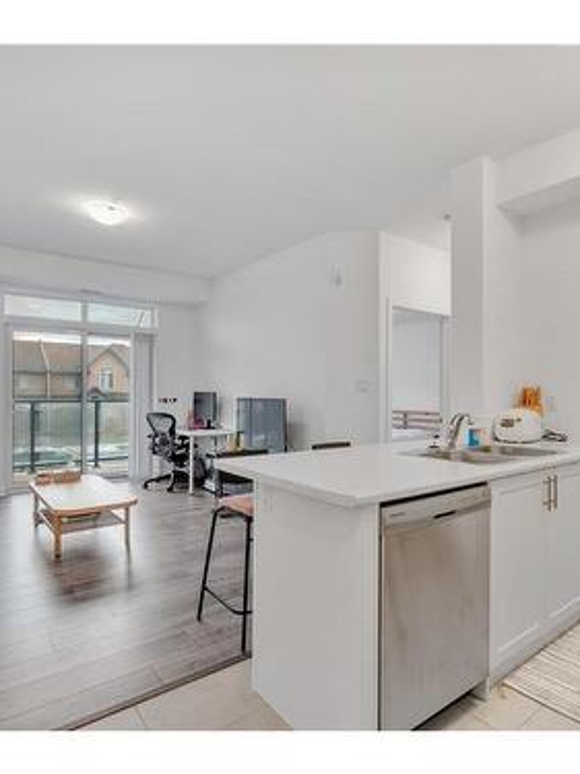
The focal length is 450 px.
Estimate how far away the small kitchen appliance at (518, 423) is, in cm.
273.6
